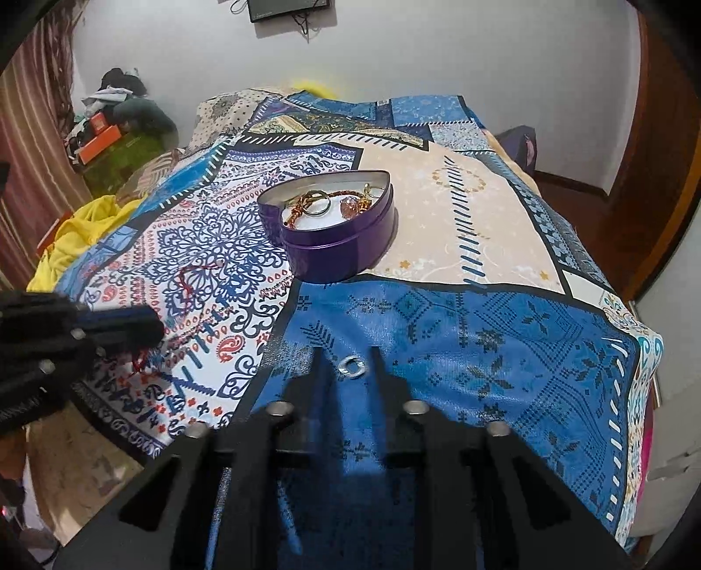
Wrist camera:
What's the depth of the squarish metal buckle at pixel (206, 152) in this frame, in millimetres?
no squarish metal buckle visible

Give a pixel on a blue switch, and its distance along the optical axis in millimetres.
no blue switch in view

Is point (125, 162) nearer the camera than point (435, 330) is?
no

